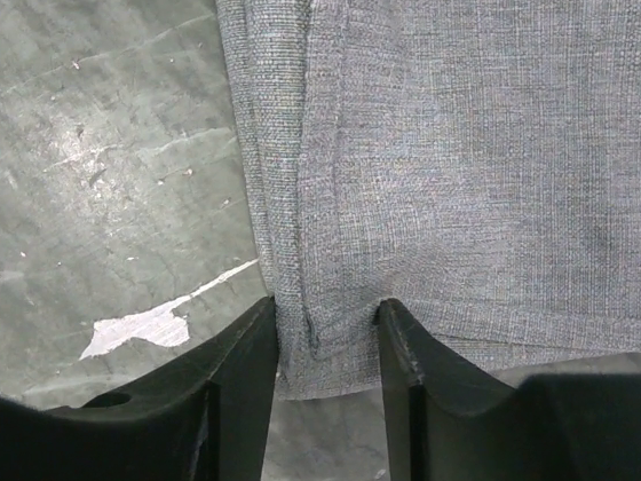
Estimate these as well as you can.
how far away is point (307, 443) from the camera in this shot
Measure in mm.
163 millimeters

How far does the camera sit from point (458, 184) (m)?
0.147 meters

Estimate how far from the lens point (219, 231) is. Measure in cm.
15.1 centimeters

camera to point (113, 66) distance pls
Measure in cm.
14.3 centimeters

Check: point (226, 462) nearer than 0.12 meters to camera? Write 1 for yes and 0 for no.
1

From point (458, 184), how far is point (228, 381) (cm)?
9.2 centimeters

